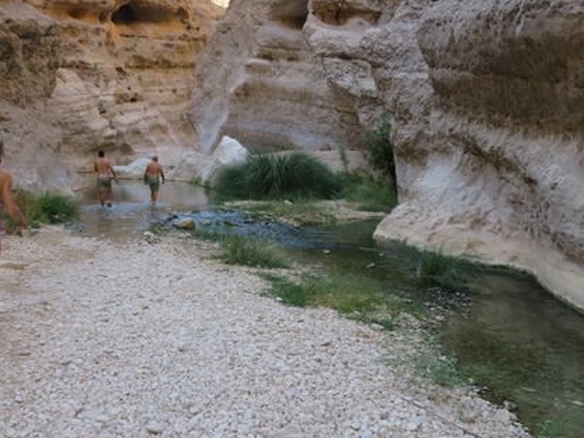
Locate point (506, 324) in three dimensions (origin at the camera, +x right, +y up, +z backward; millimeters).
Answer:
(1918, -933, -6052)

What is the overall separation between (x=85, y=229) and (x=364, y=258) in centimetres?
437

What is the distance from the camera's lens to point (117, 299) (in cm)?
567

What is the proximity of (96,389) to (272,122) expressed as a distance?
1549 centimetres

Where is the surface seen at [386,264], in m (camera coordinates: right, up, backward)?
(1.18, -0.56, -8.23)

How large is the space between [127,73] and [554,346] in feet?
77.8

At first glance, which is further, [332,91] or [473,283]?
[332,91]

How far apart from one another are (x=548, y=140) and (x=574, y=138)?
46cm

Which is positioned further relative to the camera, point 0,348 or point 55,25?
point 55,25

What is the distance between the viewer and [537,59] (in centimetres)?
711

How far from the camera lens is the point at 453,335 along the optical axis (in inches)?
221

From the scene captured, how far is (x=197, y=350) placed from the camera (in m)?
4.54

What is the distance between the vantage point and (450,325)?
5.90m

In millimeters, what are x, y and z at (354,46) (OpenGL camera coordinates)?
(1547, 4303, -15545)

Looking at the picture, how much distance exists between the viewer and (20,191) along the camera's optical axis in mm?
9885

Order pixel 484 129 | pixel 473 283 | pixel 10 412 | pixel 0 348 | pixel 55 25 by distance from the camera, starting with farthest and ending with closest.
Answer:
pixel 55 25 → pixel 484 129 → pixel 473 283 → pixel 0 348 → pixel 10 412

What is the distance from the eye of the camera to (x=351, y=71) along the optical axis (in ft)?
51.1

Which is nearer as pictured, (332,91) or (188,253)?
(188,253)

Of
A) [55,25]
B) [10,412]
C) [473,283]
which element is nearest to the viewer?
[10,412]

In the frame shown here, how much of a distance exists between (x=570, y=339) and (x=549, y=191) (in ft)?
7.19

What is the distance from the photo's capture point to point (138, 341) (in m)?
4.62

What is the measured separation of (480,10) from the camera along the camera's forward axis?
799 centimetres

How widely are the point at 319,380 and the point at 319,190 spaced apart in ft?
33.3
